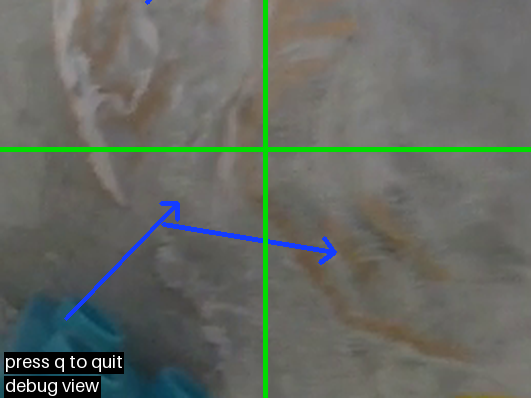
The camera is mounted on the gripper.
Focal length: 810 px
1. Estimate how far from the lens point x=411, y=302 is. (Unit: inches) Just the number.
4.8
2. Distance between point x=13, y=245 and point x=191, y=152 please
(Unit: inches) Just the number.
1.1
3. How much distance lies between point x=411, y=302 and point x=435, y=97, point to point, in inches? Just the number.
1.2
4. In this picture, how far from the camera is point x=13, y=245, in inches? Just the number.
4.3
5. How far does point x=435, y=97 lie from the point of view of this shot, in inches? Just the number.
4.6
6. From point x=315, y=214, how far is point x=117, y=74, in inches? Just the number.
1.3
